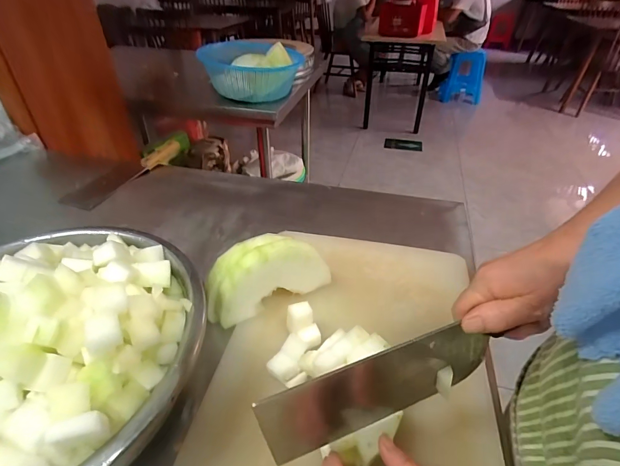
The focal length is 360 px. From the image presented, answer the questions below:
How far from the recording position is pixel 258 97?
123.0cm

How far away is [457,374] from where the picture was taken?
0.344m

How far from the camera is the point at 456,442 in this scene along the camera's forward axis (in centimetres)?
36.7

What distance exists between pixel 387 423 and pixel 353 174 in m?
2.107

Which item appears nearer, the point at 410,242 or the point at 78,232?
the point at 78,232

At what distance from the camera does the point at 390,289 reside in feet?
1.685

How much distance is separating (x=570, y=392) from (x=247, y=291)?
333mm

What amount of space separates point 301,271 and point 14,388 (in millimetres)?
304

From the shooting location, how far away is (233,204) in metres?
0.730

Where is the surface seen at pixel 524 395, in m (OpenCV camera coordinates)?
(0.207, 0.157, 0.348)

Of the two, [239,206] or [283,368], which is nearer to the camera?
[283,368]

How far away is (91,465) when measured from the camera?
266mm

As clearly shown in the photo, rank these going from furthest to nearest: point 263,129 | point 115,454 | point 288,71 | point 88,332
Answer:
point 263,129
point 288,71
point 88,332
point 115,454

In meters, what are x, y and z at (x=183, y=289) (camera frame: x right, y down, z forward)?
(-0.149, 0.066, 0.423)

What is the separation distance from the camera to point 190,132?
6.705ft

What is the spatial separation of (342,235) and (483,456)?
0.359 m

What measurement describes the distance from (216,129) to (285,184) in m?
1.429

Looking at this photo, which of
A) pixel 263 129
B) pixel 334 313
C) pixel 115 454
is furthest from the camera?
pixel 263 129

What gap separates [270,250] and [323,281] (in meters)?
0.105

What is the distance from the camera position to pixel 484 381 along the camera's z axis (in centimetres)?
38.9

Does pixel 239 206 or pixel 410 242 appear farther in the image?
pixel 239 206

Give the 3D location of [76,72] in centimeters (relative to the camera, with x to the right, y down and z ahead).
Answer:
(-72.1, -49.6, 110.9)

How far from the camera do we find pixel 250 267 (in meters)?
0.433
